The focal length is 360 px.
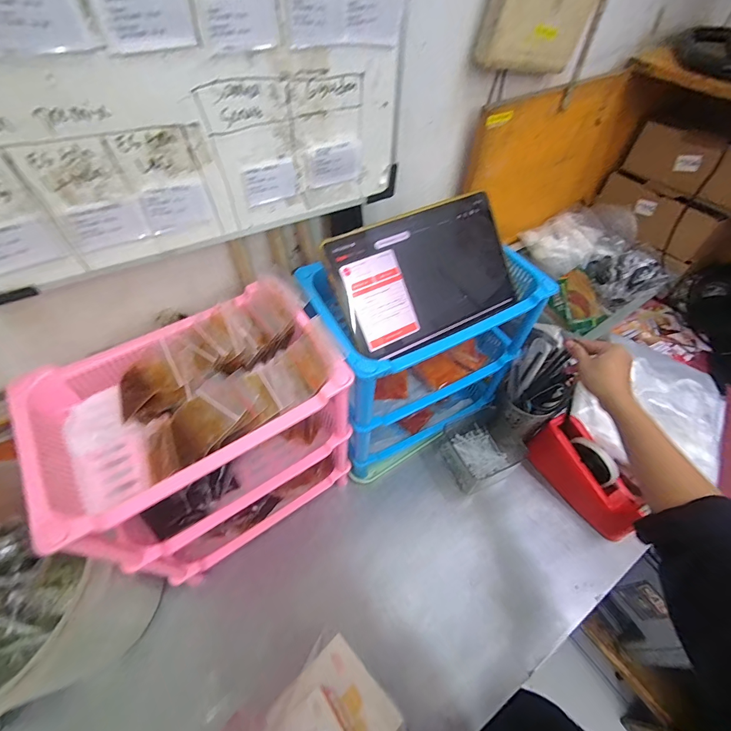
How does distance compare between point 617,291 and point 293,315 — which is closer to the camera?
point 293,315

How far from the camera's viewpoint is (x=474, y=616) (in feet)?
1.791

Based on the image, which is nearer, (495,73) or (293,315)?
(293,315)

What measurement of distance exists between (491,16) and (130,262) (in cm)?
55.2

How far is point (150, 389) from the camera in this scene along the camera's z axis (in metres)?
0.402

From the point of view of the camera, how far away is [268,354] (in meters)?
0.463

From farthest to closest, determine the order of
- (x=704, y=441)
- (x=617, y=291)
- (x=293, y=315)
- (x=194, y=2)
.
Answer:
(x=617, y=291) > (x=704, y=441) > (x=293, y=315) > (x=194, y=2)

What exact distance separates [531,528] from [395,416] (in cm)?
33.2

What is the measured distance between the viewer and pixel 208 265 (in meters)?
0.500

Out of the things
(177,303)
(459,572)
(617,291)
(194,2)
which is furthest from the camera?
(617,291)

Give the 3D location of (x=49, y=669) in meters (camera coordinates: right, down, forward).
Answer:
(-0.312, 0.299, 0.358)

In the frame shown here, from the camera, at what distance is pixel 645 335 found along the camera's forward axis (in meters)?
0.849

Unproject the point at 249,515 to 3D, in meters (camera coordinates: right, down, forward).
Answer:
(-0.194, 0.251, 0.608)

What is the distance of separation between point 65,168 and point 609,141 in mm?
1005

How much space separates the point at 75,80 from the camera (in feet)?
0.956

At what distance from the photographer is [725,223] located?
2.582ft

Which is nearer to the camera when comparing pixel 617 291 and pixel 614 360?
pixel 614 360

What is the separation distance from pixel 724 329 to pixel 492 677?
89.3 cm

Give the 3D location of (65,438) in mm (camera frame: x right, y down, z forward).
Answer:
(-315, 77, 381)

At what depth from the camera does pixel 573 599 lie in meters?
0.562

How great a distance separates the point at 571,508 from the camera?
65.1cm

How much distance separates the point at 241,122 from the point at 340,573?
25.19 inches

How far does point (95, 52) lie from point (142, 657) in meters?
0.712
